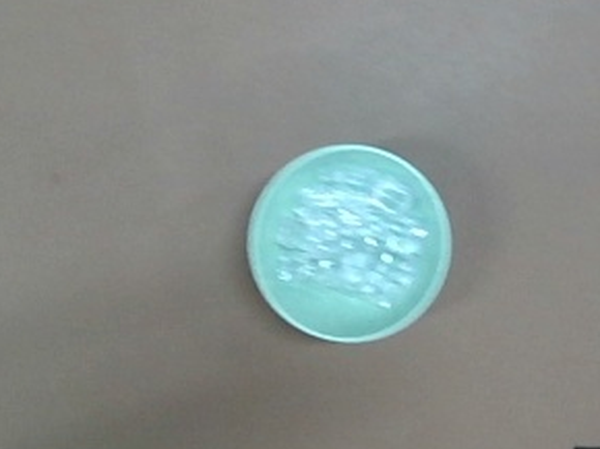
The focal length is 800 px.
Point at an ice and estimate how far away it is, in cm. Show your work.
Location: (348, 236)
Edge pixels: (288, 215), (422, 250)
Apparent span = sqrt((422 - 288)^2 + (250 - 215)^2) = 138 px
Real span: about 9.9 cm
Depth = focal length * real span / apparent span = 800 * 9.9 / 138 = 57.4 cm
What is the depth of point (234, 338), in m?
0.59
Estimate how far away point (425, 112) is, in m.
0.60
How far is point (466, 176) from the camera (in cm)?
60.3
